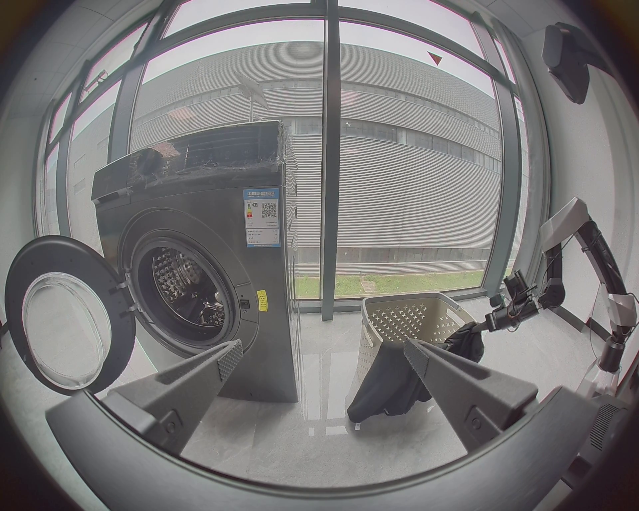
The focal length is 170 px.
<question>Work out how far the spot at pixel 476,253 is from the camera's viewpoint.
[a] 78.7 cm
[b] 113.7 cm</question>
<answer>b</answer>
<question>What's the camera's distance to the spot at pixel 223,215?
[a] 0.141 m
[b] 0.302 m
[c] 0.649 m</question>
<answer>b</answer>
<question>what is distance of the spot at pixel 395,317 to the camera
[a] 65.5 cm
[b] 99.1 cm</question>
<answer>a</answer>
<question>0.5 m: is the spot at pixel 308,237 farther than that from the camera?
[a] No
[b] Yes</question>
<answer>b</answer>
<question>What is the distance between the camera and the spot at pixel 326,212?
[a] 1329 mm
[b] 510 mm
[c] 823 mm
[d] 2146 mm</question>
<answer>c</answer>
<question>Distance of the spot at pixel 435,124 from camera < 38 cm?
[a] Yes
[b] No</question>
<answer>b</answer>
